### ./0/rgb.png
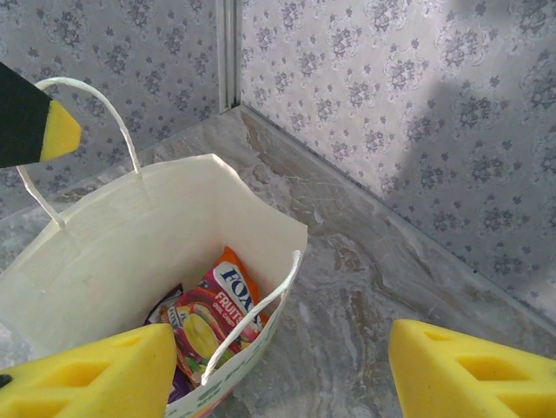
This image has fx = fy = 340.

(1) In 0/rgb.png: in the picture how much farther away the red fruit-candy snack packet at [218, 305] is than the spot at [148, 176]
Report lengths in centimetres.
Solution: 10.5
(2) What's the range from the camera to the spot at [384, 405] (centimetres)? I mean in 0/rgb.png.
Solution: 43.3
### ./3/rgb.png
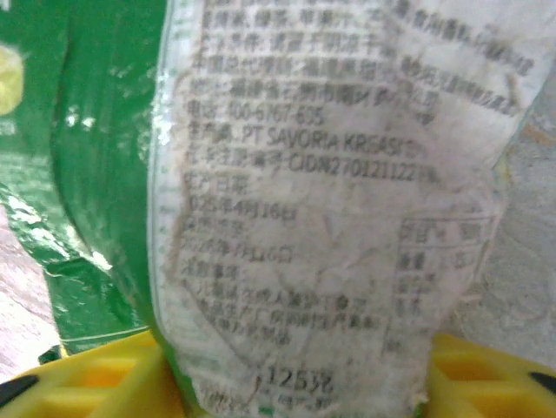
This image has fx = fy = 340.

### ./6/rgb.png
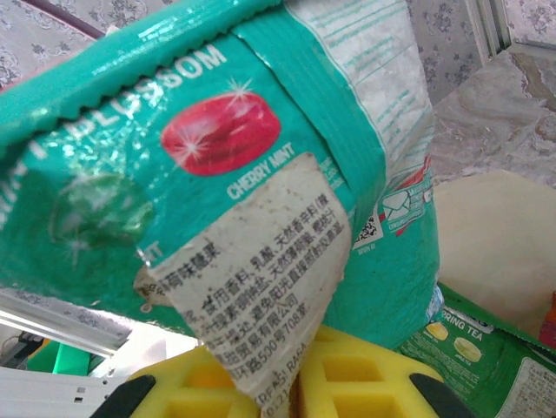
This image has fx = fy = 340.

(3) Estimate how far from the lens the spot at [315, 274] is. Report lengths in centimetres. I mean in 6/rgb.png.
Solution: 6.1
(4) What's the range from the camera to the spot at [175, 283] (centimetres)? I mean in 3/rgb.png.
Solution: 6.1
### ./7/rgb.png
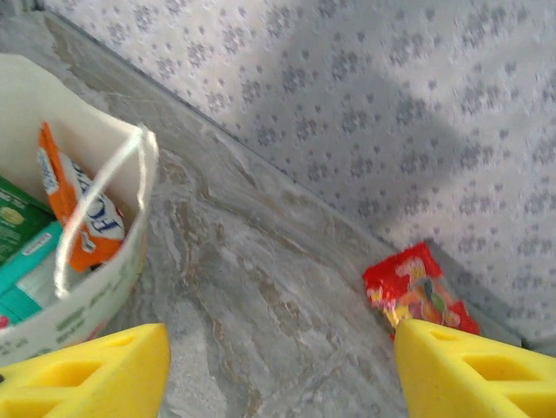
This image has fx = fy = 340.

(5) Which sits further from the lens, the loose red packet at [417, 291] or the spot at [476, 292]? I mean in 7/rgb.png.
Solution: spot at [476, 292]
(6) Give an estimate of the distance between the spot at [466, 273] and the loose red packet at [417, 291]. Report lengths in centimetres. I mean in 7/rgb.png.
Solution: 16.9
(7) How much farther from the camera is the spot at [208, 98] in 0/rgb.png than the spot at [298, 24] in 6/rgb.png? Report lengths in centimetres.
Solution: 73.2
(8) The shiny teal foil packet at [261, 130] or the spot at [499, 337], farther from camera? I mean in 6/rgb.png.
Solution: spot at [499, 337]
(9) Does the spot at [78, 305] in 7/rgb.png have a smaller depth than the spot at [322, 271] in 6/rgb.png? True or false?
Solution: False.
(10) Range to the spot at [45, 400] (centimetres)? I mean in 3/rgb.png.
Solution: 5.8
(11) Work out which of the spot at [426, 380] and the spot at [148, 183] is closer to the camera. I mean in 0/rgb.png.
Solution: spot at [426, 380]
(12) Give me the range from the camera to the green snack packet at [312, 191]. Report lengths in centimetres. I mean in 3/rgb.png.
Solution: 5.6
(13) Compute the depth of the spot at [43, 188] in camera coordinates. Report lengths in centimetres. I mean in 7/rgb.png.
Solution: 35.2
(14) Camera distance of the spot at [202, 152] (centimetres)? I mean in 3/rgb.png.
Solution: 5.6
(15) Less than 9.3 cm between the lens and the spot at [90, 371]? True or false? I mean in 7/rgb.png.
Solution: True.
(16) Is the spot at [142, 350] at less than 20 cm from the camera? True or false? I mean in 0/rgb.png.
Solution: True.
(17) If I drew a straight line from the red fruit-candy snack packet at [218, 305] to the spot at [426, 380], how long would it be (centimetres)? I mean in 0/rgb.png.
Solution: 34.4
